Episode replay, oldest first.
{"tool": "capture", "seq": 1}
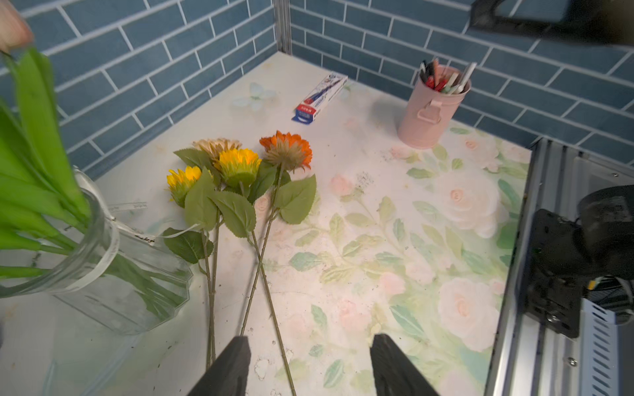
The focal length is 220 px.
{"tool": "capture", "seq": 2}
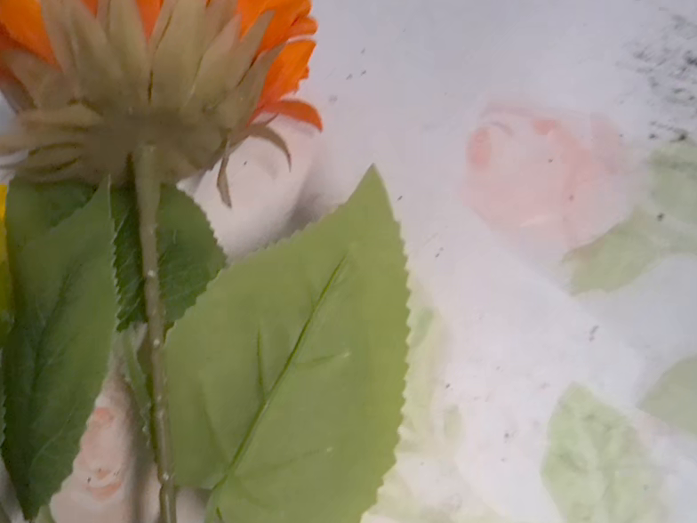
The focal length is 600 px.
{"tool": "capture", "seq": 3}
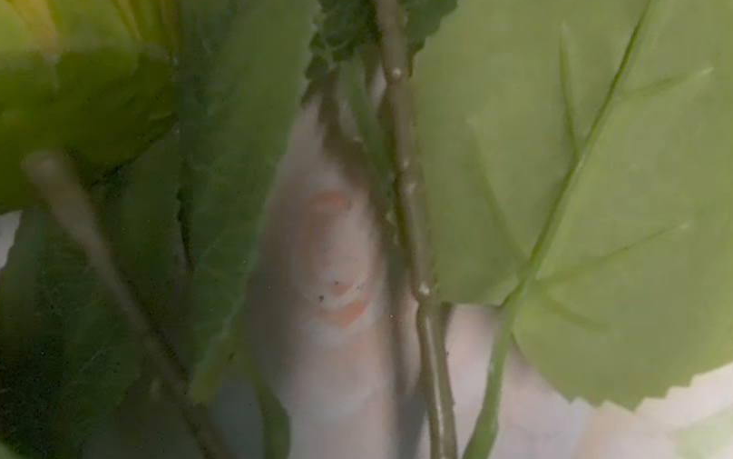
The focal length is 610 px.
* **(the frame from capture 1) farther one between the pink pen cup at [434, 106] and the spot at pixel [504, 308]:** the pink pen cup at [434, 106]
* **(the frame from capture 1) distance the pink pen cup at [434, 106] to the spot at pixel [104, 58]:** 588mm
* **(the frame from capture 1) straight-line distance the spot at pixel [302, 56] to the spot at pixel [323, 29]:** 110mm
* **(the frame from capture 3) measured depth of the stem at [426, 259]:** 101mm
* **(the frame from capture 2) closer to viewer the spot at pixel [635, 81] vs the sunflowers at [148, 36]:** the sunflowers at [148, 36]
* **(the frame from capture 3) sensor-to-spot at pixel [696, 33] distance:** 86mm
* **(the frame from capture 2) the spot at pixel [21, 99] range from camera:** 128mm
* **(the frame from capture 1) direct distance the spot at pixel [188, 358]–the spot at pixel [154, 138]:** 416mm
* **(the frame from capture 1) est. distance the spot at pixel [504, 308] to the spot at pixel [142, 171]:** 665mm
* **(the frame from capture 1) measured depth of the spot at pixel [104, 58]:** 381mm
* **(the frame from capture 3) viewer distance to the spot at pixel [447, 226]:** 102mm
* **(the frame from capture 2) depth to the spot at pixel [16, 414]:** 137mm
